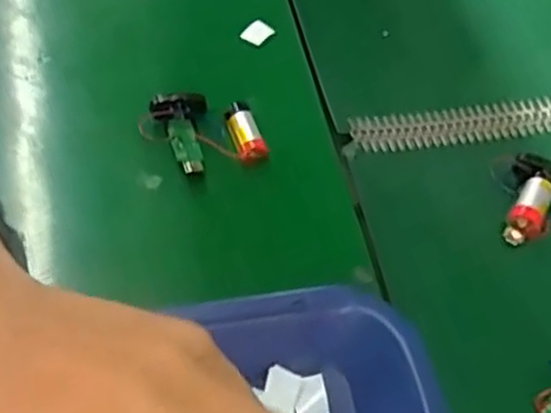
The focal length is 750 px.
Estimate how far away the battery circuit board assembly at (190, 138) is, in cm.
42.9
